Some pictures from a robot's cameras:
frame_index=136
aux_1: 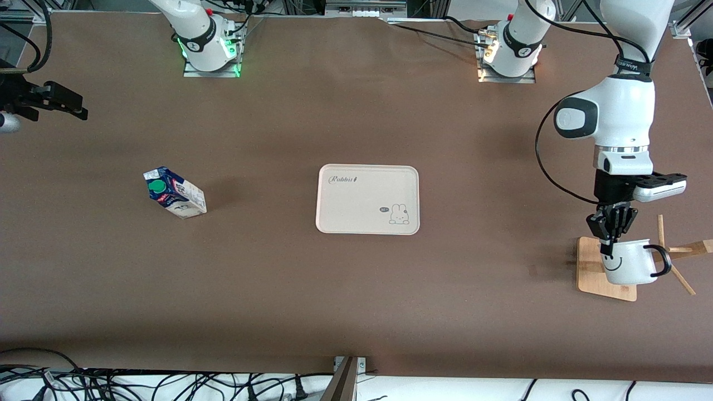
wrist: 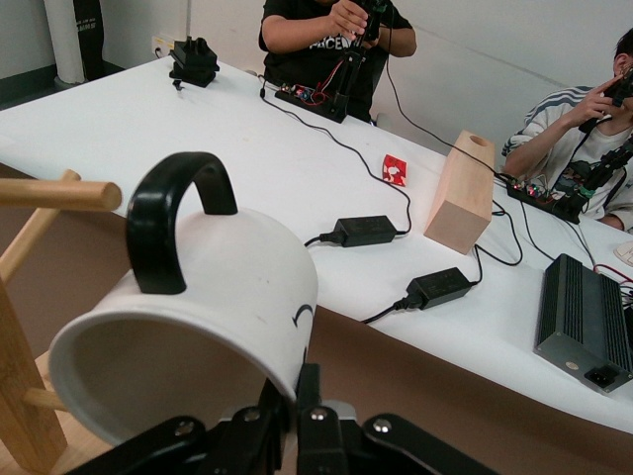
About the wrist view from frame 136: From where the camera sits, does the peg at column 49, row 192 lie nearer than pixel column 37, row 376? Yes
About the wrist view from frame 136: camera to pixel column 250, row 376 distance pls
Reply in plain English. Pixel column 250, row 376 sits about 19 centimeters away.
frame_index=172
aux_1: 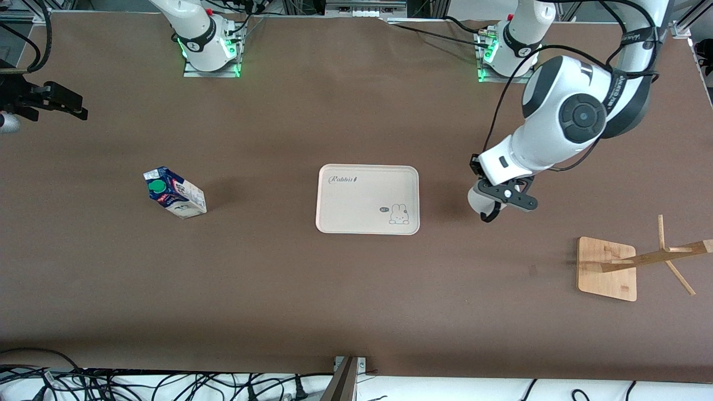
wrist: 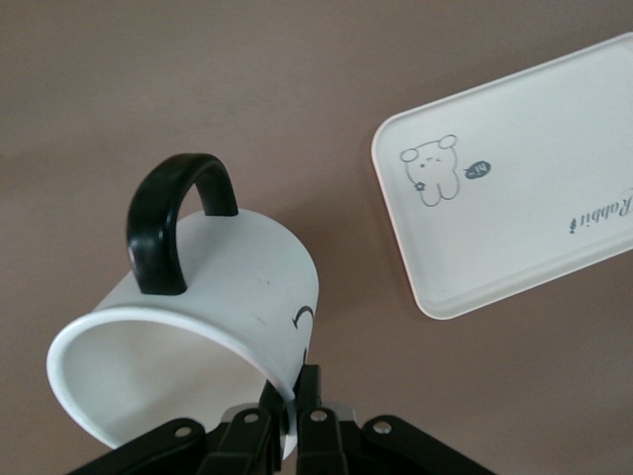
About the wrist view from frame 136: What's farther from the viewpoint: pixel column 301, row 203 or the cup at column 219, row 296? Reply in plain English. Pixel column 301, row 203, by depth.
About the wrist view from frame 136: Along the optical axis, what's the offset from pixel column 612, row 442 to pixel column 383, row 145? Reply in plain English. The gap is 49 centimeters.
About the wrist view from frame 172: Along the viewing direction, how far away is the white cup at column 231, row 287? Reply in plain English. I'd say 13 centimeters.
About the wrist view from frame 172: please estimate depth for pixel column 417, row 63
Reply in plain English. Roughly 36 centimeters from the viewpoint.
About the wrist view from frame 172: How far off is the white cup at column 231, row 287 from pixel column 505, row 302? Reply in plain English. Roughly 38 centimeters in a straight line.
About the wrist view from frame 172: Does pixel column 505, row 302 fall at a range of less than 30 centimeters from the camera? No
